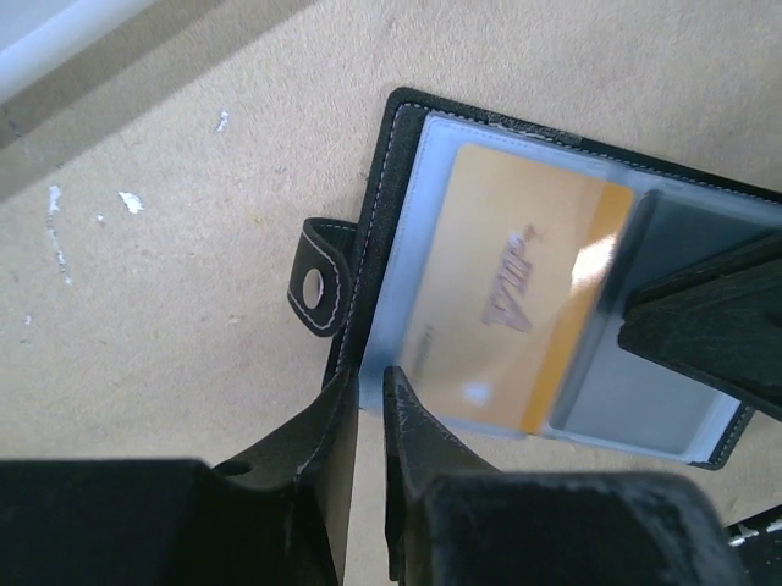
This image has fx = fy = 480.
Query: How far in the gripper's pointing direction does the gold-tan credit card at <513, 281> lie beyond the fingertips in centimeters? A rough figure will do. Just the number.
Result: 2
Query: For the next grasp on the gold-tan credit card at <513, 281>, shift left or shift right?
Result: right
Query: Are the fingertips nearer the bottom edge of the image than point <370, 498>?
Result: no
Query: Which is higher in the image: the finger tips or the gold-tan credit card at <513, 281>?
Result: the gold-tan credit card at <513, 281>
